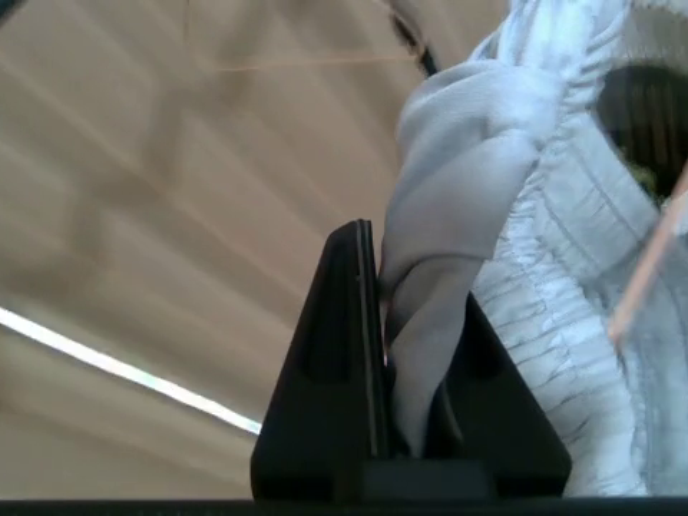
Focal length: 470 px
How far away from the viewer does the spot at (x=179, y=222) sit?
(A) 50.7cm (B) 76.6cm (C) 174.8cm (D) 115.7cm
Answer: (B) 76.6cm
Estimate the camera's range to the spot at (x=108, y=301).
(A) 72.8cm (B) 108.7cm (C) 48.8cm
Answer: (A) 72.8cm
I need the actual distance from the spot at (x=179, y=222) to the spot at (x=118, y=58), not the on-screen one.
(A) 16.6cm (B) 25.5cm
Answer: (B) 25.5cm
i need the depth for the spot at (x=152, y=82)
(A) 117.4cm (B) 68.3cm
Answer: (B) 68.3cm
How far do you reckon the spot at (x=316, y=50) is from the spot at (x=152, y=82)?
(A) 14.8cm (B) 21.2cm (C) 30.4cm (D) 10.3cm
Answer: (C) 30.4cm
Which of the spot at (x=644, y=149) and the spot at (x=178, y=26) is the camera farther from?
(A) the spot at (x=178, y=26) (B) the spot at (x=644, y=149)
Answer: (B) the spot at (x=644, y=149)
depth check: the spot at (x=316, y=50) beyond the spot at (x=118, y=58)?
(A) Yes (B) No
Answer: (A) Yes
